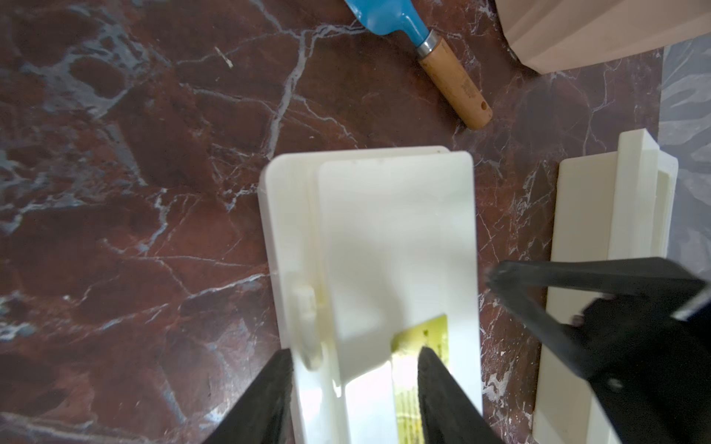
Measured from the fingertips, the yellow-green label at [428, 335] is 0.035 m away.
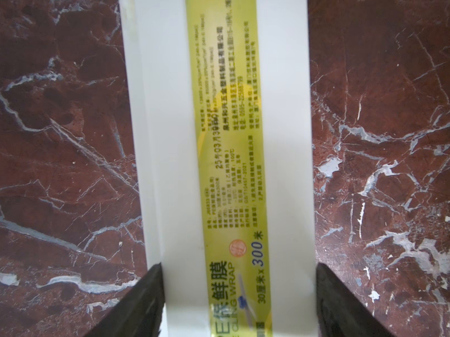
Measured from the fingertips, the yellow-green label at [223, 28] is 0.107 m away.
